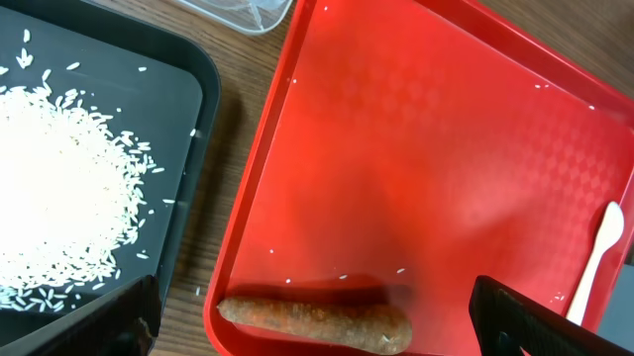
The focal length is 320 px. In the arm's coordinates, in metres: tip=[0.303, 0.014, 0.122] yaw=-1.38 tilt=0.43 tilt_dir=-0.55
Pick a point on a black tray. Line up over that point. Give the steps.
Black tray: pixel (165, 97)
Where the gripper would land: (257, 200)
Gap right in the picture ≈ -0.055 m
Gap up in the picture ≈ 0.068 m
Picture right, in the arm's axes = (cos(yaw), sin(yaw)) = (cos(-1.38), sin(-1.38)) = (0.190, -0.982)
Picture up, in the arm's axes = (-sin(yaw), cos(yaw)) = (0.982, 0.190)
Move = gap right × picture right + gap up × picture up = -0.055 × (0.190, -0.982) + 0.068 × (0.982, 0.190) = (0.056, 0.067) m
Goal = tip + move = (0.303, 0.014) + (0.056, 0.067) = (0.359, 0.081) m
Distance to move = √(0.056² + 0.067²) = 0.087 m
Lined up before the move (within 0.02 m)? 0.087 ≥ 0.02, so no
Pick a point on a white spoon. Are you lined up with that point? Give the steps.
White spoon: pixel (612, 223)
Where the gripper would land: (257, 200)
Gap right in the picture ≈ 0.363 m
Gap up in the picture ≈ -0.043 m
Picture right, in the arm's axes = (cos(yaw), sin(yaw)) = (cos(-1.38), sin(-1.38)) = (0.190, -0.982)
Picture up, in the arm's axes = (-sin(yaw), cos(yaw)) = (0.982, 0.190)
Move = gap right × picture right + gap up × picture up = 0.363 × (0.190, -0.982) + (-0.043) × (0.982, 0.190) = (0.027, -0.365) m
Goal = tip + move = (0.303, 0.014) + (0.027, -0.365) = (0.330, -0.351) m
Distance to move = √(0.027² + (-0.365)²) = 0.366 m
Lined up (within 0.02 m)? 0.366 ≥ 0.02, so no
